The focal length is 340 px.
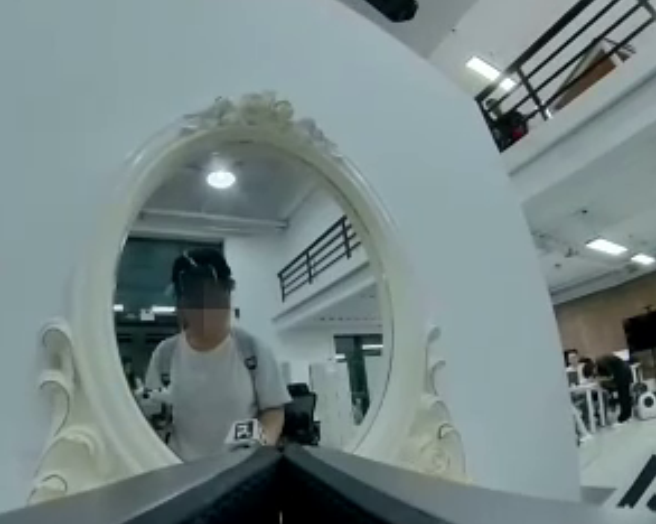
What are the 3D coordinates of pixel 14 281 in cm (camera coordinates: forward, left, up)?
(32.2, 39.4, -2.0)

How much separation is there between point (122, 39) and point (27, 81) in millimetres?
193

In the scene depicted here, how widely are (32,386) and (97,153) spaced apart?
339 millimetres

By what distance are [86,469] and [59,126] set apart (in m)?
0.489

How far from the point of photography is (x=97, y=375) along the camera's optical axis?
0.319 metres

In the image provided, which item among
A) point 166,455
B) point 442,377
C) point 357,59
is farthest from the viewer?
point 357,59

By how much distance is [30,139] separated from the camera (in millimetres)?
380

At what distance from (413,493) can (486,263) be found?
893 millimetres

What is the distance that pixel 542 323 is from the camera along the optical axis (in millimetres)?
994

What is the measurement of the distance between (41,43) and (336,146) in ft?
1.932

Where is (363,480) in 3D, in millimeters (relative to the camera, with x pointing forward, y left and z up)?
(77, -11, -55)

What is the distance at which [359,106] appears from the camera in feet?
2.536

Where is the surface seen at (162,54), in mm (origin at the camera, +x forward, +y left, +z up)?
(533, 295, 394)

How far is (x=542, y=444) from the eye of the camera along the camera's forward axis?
2.669ft

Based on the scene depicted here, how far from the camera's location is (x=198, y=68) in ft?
1.839

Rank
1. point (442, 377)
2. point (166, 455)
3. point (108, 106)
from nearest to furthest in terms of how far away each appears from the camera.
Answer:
point (166, 455), point (108, 106), point (442, 377)

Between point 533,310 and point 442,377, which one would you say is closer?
point 442,377

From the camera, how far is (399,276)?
0.611 m

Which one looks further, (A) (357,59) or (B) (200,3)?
(A) (357,59)

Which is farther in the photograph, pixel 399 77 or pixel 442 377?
pixel 399 77

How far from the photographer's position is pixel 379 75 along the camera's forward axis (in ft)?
2.924

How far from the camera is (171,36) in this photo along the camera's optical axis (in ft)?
1.830

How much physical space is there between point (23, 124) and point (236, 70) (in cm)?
39.7
